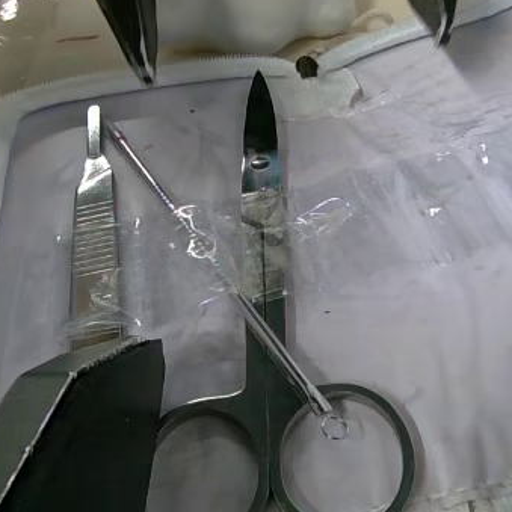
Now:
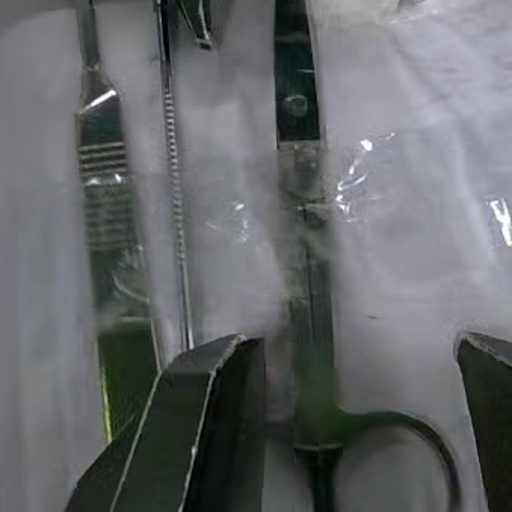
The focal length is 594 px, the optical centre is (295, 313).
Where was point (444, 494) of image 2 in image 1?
[399, 459]
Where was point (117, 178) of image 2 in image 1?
[103, 225]
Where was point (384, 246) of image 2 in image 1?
[335, 256]
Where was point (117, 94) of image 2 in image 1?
[112, 171]
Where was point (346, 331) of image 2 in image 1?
[300, 324]
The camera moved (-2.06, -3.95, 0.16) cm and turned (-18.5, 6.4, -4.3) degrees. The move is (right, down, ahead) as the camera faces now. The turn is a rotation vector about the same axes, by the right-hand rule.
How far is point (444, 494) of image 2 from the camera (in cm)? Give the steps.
Same point in image 1: (399, 459)
Lens distortion: small
Corrected for the turn = (399, 459) rotated by (18.5, -6.4, 4.3) degrees = (326, 268)
Parallax in y = 268 - 494 = -226 px
Pixels from centre = 268 - 313 = -45 px
Depth = (focal length * move down - pixels from centre * move ahead) / parallax = (594 * (-3.95) - (-45) * 0.16) / (-226) = (-2346.3 - (-7.2)) / (-226) = -2339.1 / (-226) = 10.3 cm
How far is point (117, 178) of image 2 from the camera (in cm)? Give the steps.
Same point in image 1: (103, 225)
Lens distortion: small
Corrected for the turn = (103, 225) rotated by (18.5, -6.4, 4.3) degrees = (15, -19)
Parallax in y = -19 - 178 = -197 px
Pixels from centre = -19 - 313 = -332 px
Depth = (focal length * move down - pixels from centre * move ahead) / parallax = (594 * (-3.95) - (-332) * 0.16) / (-197) = (-2346.3 - (-53.12)) / (-197) = -2293.18 / (-197) = 11.6 cm
